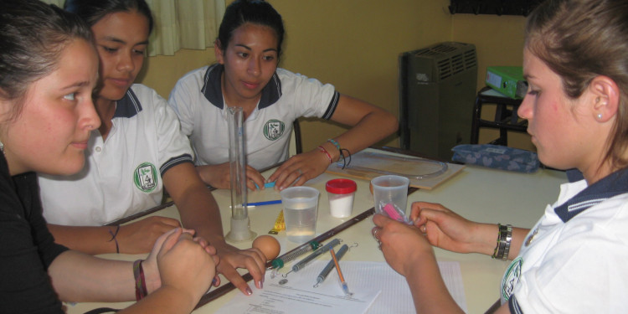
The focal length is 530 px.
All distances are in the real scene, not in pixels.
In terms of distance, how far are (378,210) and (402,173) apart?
0.30 meters

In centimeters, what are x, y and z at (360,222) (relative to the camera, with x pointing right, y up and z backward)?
(12, -17, -139)

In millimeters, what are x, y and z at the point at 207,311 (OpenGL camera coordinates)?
(-204, -297, -1016)

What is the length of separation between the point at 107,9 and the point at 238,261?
2.68 feet

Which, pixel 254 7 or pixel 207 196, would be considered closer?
pixel 207 196

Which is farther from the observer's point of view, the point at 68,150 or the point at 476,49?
the point at 476,49

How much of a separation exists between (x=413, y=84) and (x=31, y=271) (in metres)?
3.01

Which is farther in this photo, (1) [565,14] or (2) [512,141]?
(2) [512,141]

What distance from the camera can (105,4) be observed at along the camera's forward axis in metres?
1.46

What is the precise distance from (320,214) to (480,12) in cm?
294

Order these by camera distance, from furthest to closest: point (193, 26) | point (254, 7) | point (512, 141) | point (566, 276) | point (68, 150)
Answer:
1. point (512, 141)
2. point (193, 26)
3. point (254, 7)
4. point (68, 150)
5. point (566, 276)

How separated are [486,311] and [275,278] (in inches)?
16.7

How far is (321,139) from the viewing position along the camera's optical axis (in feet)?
10.7

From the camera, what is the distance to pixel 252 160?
6.98 feet

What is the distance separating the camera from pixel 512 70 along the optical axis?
2.88 meters

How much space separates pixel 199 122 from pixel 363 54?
5.44 feet

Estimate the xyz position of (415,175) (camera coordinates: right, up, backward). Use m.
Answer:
(0.32, -0.06, -1.67)

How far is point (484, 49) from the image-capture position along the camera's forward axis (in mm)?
3906

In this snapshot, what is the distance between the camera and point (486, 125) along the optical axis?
269cm

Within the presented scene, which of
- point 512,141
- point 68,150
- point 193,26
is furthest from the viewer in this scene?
point 512,141

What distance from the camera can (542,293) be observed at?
0.78m

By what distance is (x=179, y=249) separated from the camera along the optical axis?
104cm

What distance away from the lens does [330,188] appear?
141 centimetres
